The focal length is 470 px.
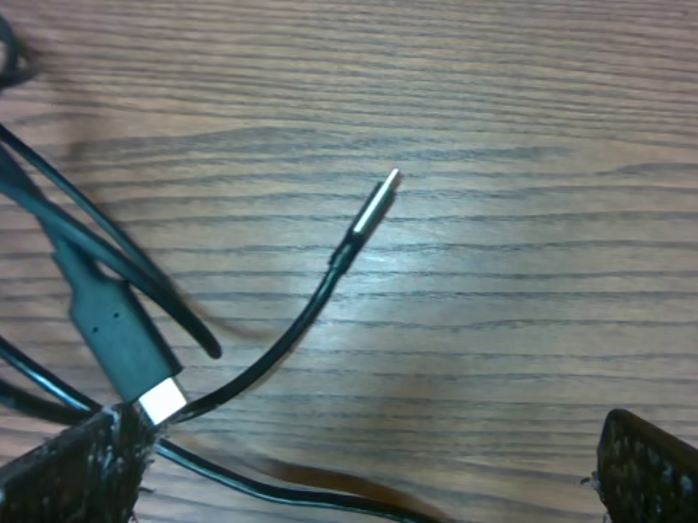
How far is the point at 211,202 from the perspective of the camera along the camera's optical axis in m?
0.187

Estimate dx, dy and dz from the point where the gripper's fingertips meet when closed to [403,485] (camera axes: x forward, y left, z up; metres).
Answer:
(0.072, -0.014, -0.046)

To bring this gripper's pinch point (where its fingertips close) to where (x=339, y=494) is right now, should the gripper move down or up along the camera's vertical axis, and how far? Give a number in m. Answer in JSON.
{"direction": "down", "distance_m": 0.049}

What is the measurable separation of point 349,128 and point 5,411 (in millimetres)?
166

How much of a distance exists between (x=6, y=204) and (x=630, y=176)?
0.804 ft

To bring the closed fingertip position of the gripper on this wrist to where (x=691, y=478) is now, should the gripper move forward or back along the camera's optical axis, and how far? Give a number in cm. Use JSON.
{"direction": "back", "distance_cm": 3.0}

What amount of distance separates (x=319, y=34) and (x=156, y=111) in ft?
0.240

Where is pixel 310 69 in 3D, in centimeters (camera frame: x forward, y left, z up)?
(19.3, 1.5, 7.8)

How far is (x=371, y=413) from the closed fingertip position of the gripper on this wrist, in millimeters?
80

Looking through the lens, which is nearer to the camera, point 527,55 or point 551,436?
point 551,436

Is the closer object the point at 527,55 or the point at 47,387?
the point at 47,387

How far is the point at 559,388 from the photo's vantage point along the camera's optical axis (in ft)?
0.552

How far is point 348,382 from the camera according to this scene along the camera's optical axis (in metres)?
0.174

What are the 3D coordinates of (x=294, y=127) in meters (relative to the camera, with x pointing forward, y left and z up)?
(0.190, 0.021, 0.054)

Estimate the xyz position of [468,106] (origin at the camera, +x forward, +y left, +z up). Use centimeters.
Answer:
(18.6, -4.8, 6.2)

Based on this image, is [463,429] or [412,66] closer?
[463,429]

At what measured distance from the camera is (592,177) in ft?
0.587

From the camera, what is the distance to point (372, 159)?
0.609 ft

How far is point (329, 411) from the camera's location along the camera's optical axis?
173mm

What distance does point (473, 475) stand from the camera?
16.6 centimetres

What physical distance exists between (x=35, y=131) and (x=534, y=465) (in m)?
0.232

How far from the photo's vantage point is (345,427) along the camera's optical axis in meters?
0.172

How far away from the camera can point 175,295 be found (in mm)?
183

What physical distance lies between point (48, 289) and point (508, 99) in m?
0.194
